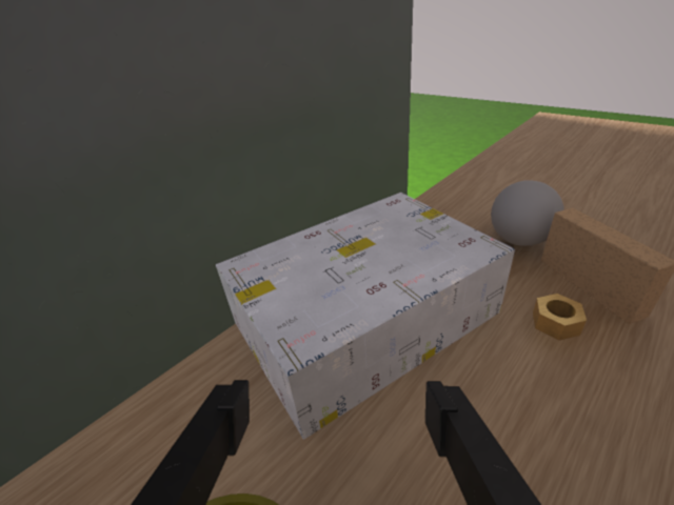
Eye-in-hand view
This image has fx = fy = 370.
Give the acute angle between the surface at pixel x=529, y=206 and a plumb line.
about 39°
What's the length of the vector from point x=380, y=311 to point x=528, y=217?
about 20.6 cm
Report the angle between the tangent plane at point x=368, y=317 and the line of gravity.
about 90°
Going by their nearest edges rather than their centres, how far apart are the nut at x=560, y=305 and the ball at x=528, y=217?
about 7.3 cm
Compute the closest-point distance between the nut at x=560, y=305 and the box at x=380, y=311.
about 2.6 cm
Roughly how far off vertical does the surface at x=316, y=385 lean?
about 0°
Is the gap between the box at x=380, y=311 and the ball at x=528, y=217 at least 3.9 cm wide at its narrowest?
yep
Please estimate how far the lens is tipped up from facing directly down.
about 55°
